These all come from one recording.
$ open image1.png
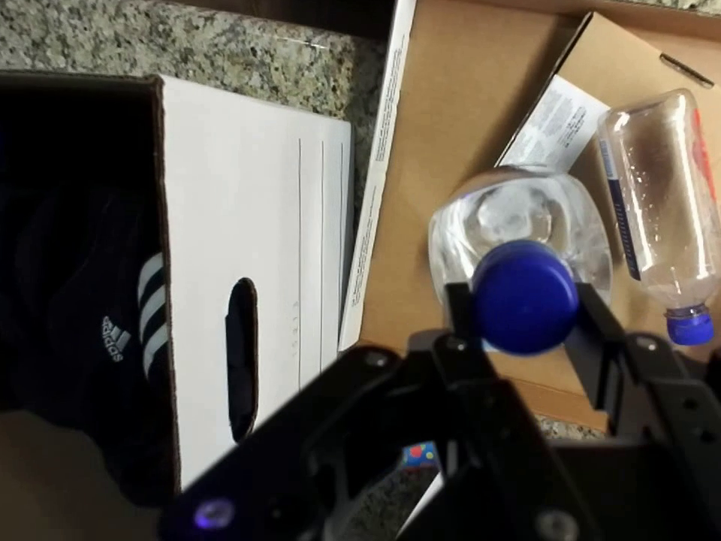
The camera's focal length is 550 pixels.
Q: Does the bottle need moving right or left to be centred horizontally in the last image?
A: left
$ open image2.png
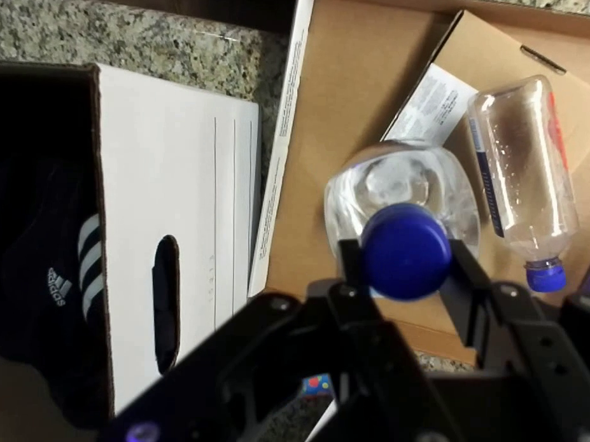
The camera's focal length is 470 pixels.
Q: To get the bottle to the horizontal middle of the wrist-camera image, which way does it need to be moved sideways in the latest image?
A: left
